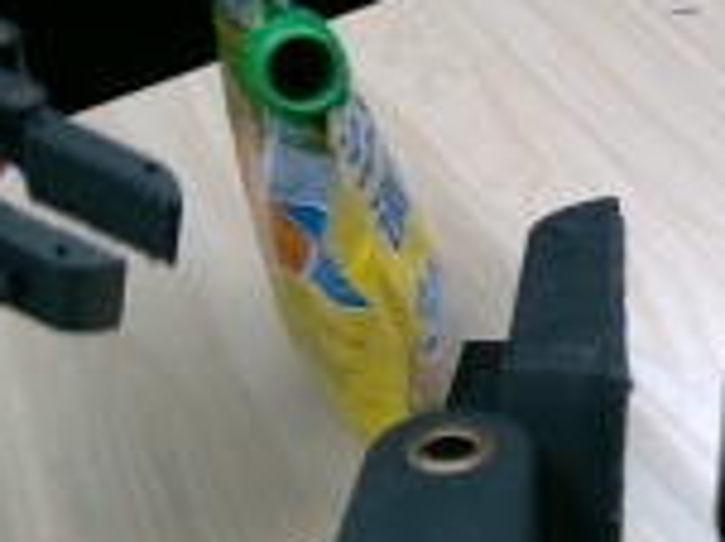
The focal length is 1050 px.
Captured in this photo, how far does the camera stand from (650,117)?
46.3cm

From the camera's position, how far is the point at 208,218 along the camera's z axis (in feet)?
1.571

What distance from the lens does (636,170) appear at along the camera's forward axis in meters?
0.442

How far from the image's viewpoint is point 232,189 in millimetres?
490

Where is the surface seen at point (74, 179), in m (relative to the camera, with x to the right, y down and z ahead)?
(-0.062, -0.021, 0.253)

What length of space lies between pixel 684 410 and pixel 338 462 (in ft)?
0.395

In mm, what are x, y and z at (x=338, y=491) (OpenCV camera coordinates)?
(-6, 74, 365)

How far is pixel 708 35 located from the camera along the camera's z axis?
499mm

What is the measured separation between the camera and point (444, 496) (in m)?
0.067

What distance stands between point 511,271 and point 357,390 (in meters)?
0.131

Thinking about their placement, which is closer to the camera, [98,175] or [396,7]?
[98,175]

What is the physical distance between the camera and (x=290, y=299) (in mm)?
310

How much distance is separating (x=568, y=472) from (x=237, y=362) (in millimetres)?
345

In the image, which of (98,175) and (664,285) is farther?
(664,285)

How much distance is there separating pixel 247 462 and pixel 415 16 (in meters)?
0.277

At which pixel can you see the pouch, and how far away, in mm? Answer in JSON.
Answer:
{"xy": [319, 247], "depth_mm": 269}

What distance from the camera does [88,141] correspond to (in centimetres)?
25.2

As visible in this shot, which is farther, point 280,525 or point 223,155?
point 223,155
